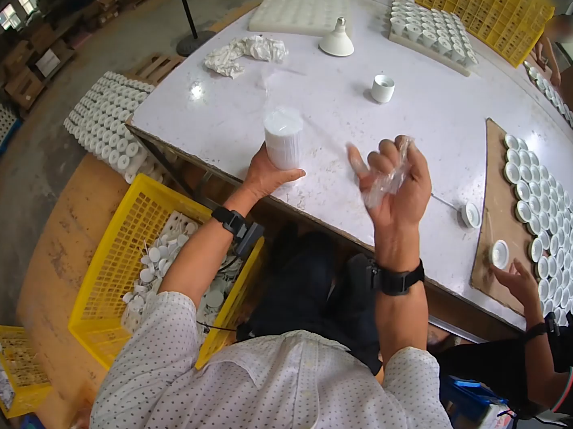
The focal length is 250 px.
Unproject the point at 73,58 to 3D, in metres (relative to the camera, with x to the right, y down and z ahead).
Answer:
(-2.618, -1.929, 1.710)

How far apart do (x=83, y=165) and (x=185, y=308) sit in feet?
5.790

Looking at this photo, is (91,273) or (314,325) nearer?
(314,325)

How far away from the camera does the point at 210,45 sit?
693mm

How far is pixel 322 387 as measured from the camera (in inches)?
9.28

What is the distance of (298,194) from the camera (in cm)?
52.1

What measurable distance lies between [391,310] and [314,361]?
0.132 meters

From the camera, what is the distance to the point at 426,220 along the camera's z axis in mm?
513

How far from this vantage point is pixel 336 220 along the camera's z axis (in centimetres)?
50.4

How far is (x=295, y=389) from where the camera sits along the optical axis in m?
0.217

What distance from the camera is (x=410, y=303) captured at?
295 millimetres

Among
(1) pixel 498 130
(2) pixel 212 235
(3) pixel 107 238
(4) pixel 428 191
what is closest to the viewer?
(4) pixel 428 191

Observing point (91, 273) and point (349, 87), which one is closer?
point (349, 87)

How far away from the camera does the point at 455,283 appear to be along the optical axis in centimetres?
46.5

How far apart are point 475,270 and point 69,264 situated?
1907mm

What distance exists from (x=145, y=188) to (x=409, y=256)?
99.8 centimetres

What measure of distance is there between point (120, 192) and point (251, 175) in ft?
4.356

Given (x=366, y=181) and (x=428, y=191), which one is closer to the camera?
(x=428, y=191)

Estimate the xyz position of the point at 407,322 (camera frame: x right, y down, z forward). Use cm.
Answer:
(17.3, 15.4, 29.9)

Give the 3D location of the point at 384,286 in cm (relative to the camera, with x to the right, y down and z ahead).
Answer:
(13.2, 9.6, 30.3)

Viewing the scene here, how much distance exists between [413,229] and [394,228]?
0.083 feet

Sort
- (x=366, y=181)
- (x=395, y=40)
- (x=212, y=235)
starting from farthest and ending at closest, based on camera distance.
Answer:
(x=395, y=40) > (x=212, y=235) > (x=366, y=181)

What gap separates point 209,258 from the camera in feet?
1.238
